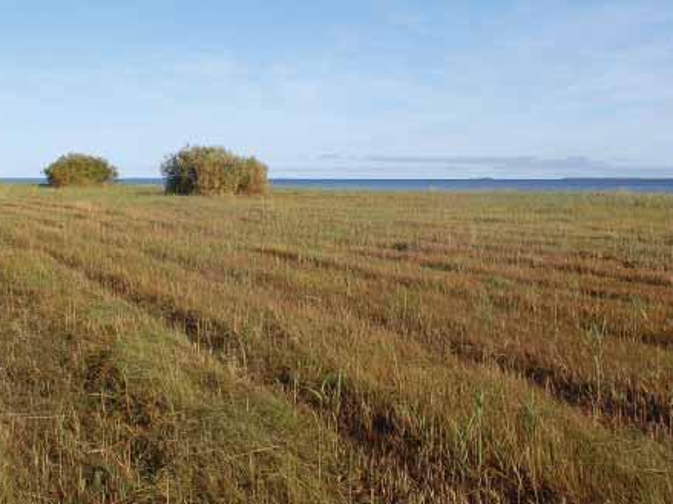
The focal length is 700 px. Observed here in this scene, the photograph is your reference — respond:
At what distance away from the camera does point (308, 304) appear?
721 cm

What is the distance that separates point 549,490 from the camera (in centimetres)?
328

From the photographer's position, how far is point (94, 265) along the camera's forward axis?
376 inches

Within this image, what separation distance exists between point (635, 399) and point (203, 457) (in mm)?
2706

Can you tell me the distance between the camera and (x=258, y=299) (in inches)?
286

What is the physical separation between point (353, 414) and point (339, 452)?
60 centimetres

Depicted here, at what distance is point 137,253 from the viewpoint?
1096 cm

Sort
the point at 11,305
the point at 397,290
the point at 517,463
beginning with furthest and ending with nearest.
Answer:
the point at 397,290
the point at 11,305
the point at 517,463

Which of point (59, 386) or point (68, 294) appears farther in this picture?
point (68, 294)

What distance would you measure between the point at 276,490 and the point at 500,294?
5.13 metres

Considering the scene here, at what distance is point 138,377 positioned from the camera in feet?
14.6

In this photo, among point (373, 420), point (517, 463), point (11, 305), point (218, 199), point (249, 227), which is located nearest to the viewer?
point (517, 463)

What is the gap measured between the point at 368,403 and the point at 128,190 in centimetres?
4235

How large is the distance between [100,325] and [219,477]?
9.75ft

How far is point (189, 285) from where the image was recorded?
7.87 m

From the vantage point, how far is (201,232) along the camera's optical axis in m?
15.2

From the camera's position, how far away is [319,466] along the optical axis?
3.38 m

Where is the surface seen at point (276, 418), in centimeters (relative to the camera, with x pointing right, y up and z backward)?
(-34, -94, -392)

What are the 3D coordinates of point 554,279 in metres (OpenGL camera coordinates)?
(2.69, -0.34, -8.90)

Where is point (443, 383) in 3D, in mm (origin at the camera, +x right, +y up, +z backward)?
(673, -836, -4492)

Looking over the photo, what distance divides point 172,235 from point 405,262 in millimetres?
5793

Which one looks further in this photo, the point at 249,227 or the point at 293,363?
the point at 249,227

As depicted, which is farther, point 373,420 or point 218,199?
point 218,199
